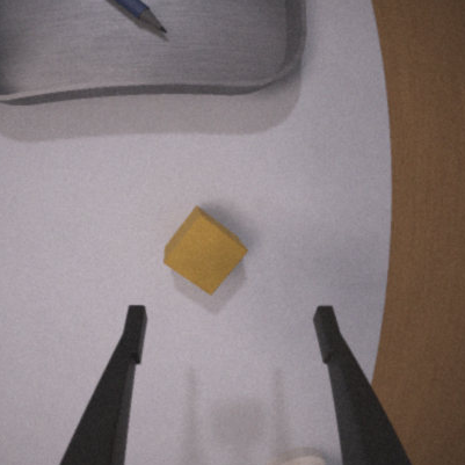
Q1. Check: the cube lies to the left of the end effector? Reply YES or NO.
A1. YES.

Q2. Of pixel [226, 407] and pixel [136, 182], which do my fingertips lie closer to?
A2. pixel [136, 182]

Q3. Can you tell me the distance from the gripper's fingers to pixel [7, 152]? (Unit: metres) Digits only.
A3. 0.231

